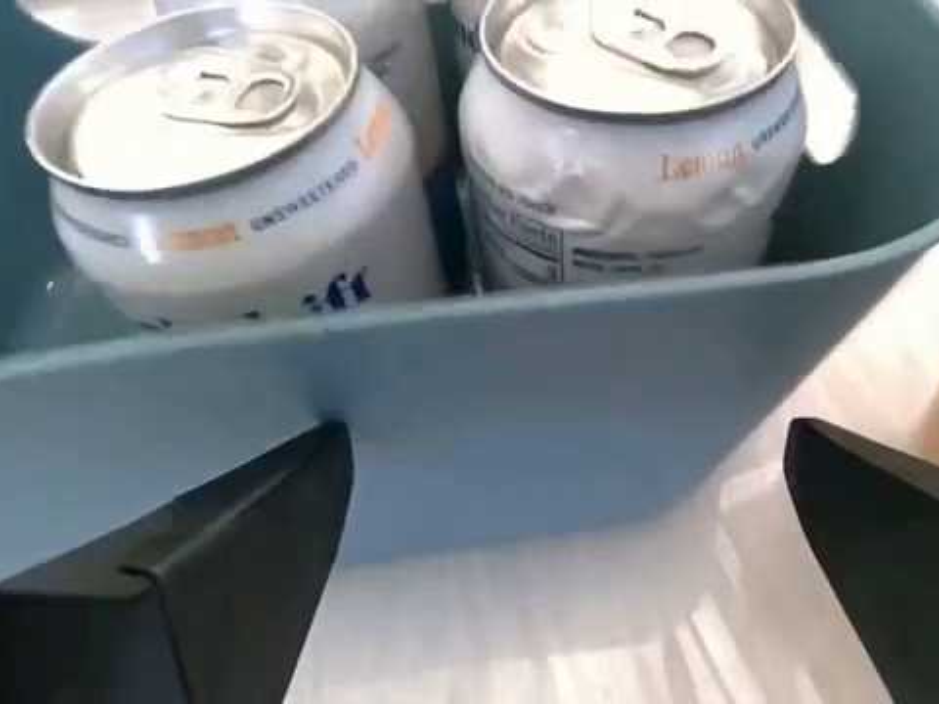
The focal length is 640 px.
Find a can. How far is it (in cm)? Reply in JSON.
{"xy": [218, 133], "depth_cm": 11.0}
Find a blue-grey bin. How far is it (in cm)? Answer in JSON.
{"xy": [544, 409], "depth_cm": 11.2}
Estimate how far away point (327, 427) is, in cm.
10.2
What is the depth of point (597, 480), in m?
0.148
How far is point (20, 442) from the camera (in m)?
0.096
